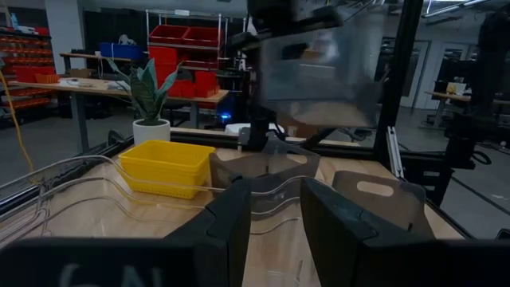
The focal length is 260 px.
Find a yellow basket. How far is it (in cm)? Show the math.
Location: (162, 170)
Edges: (120, 163), (209, 174)
Span in pixels = sqrt((209 - 120)^2 + (174 - 163)^2) = 90 px
Physical span: about 16.4 cm
Distance = focal length * physical span / span in pixels = 260 * 16.4 / 90 = 47.4 cm
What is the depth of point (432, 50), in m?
4.527
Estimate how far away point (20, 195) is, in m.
0.431
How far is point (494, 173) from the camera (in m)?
3.302
